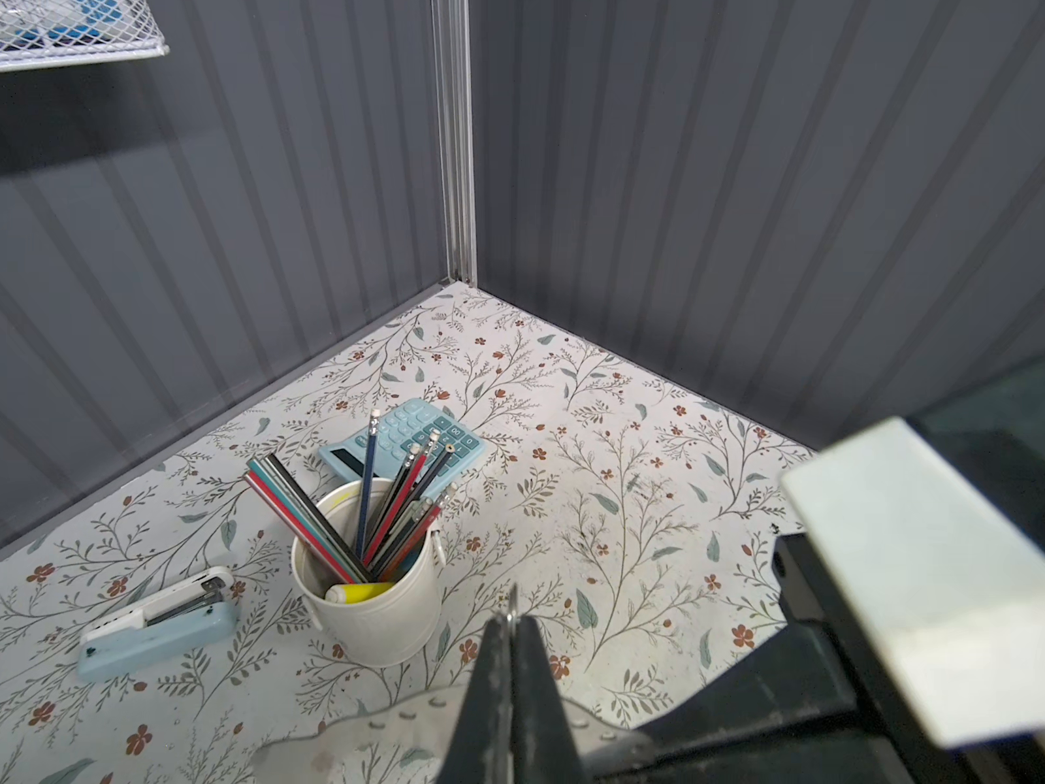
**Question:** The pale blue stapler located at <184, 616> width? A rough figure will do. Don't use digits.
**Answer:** forty-nine millimetres

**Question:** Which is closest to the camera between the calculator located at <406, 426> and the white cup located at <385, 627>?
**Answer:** the white cup

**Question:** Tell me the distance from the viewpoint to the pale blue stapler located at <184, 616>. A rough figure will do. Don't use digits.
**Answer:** three hundred fifty-three millimetres

